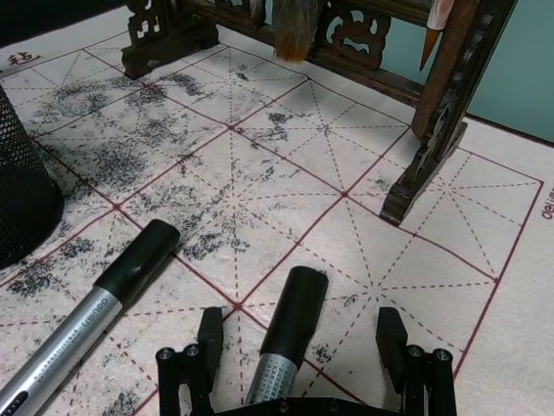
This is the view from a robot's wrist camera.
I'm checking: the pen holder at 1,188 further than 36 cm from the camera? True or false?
False.

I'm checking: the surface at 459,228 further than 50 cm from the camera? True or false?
False.

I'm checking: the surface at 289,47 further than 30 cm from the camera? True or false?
False.

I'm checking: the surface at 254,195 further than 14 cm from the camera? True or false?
True.

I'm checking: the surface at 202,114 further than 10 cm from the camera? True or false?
True.

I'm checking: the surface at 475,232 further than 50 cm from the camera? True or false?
False.

